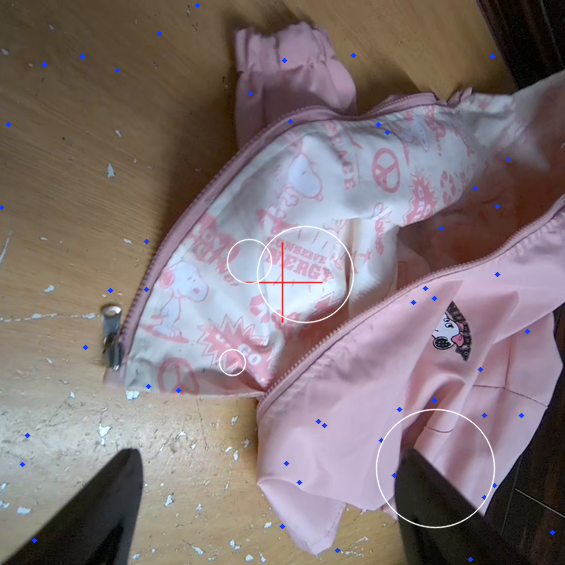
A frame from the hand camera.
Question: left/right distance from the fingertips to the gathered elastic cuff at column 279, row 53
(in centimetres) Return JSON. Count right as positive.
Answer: {"right_cm": 1.3}

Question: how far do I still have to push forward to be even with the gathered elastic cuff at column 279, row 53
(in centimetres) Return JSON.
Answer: {"result_cm": 19.6}

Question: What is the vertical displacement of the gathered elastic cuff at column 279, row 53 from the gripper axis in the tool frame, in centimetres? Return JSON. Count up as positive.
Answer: {"up_cm": 12.4}

